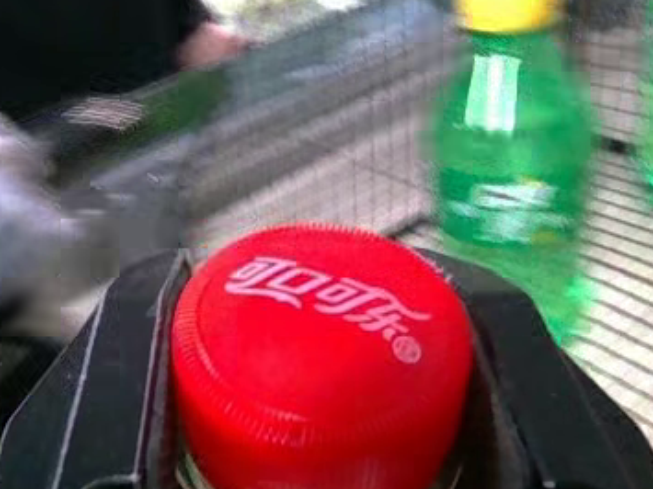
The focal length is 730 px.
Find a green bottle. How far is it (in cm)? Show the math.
Position in the image: (514, 120)
Endpoints: (430, 148), (590, 154)
Apparent span = √((590 − 430)² + (154 − 148)²) = 160 px
Real span ≈ 5.5 cm
Distance from the camera = focal length × real span / apparent span = 730 × 5.5 / 160 = 25.1 cm
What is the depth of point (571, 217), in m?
0.266
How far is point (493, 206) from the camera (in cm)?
25.6
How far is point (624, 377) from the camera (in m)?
0.284
